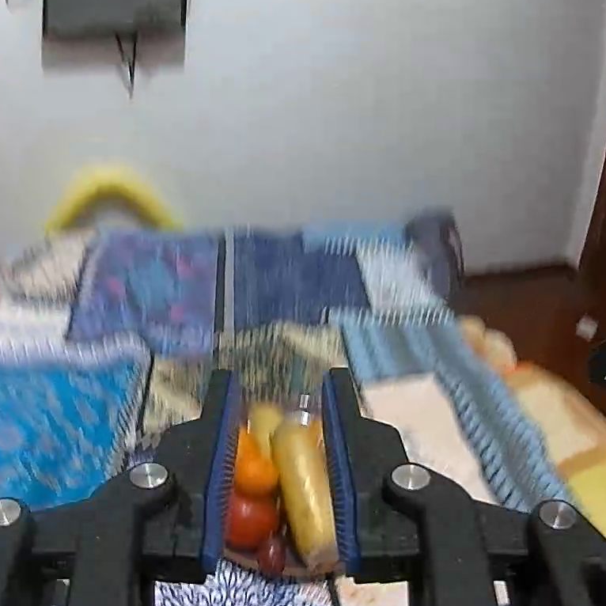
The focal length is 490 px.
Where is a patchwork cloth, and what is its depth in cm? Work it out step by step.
Location: (146, 283)
Edges: (82, 277), (219, 299)
Size in pixels = sqrt((219 - 82)^2 + (299 - 277)^2) = 139 px
Real size ≈ 19.3 cm
Distance from the camera = focal length * real size / size in pixels = 490 * 19.3 / 139 = 68.0 cm
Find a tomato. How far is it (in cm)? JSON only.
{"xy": [251, 516], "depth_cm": 31.4}
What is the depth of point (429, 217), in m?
1.627
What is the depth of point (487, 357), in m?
0.632
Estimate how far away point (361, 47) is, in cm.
144.0
